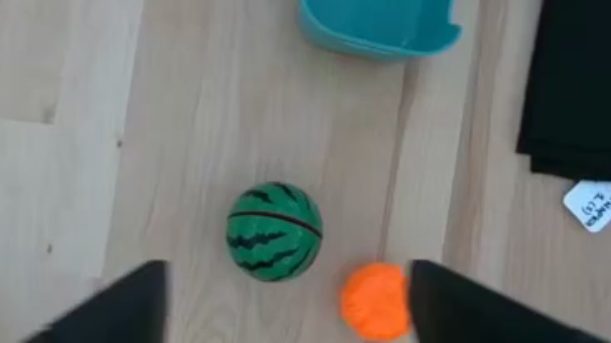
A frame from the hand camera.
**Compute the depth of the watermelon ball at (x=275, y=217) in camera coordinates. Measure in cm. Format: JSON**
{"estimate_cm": 31.6}

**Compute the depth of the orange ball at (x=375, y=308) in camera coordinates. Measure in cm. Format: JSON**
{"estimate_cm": 34.0}

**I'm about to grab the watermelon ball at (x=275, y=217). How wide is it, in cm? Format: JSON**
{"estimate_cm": 5.7}

